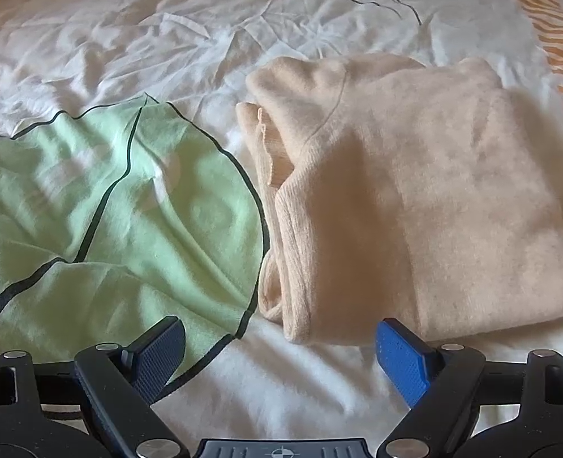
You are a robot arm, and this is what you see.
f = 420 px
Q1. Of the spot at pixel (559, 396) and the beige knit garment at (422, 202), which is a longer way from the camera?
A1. The beige knit garment at (422, 202)

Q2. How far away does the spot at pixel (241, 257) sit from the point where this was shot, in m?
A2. 0.227 m

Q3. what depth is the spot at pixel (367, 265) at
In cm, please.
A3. 18.6 cm

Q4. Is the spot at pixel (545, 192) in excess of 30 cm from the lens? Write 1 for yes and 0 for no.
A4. 0

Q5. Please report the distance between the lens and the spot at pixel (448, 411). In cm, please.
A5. 7.0 cm

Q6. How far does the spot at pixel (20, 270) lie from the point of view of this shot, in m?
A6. 0.157 m

